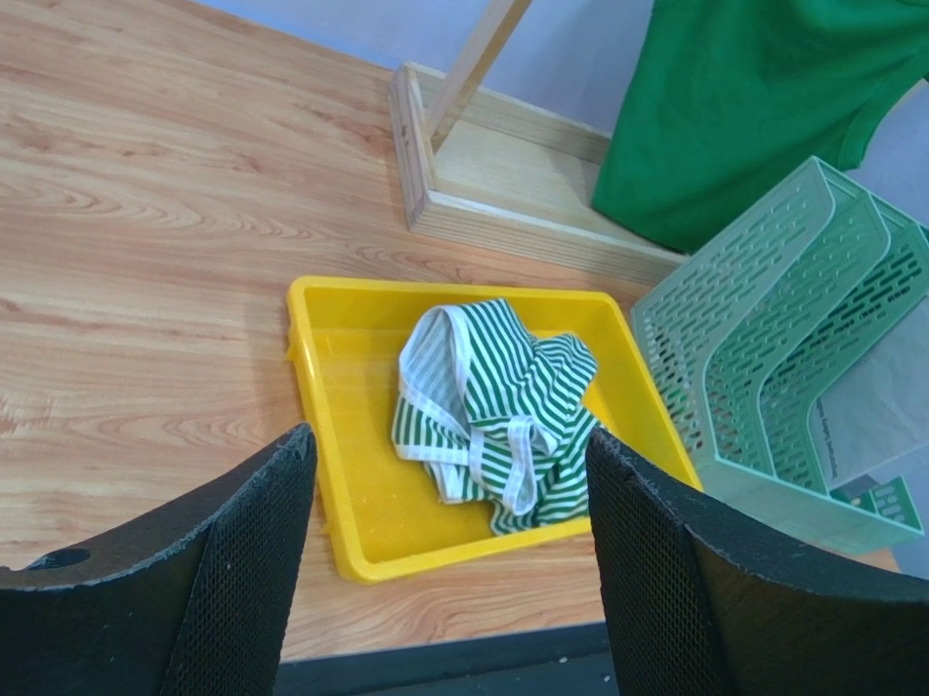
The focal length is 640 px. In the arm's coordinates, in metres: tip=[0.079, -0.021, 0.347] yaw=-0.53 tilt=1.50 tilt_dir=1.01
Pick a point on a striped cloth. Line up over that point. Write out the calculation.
Striped cloth: pixel (494, 423)
Spot straight below the gripper: (204, 662)
Error right in the picture ≈ 0.174 m
Error up in the picture ≈ 0.184 m
Picture right, in the arm's axes = (cos(yaw), sin(yaw)) = (cos(-0.53), sin(-0.53)) = (0.863, -0.506)
Picture up, in the arm's axes = (-sin(yaw), cos(yaw)) = (0.506, 0.863)
Move = error right × picture right + error up × picture up = 0.174 × (0.863, -0.506) + 0.184 × (0.506, 0.863) = (0.243, 0.071) m
Goal = tip + move = (0.079, -0.021) + (0.243, 0.071) = (0.322, 0.050) m
Distance to move = √(0.243² + 0.071²) = 0.253 m
Lined up before the move (within 0.02 m)? 0.253 ≥ 0.02, so no
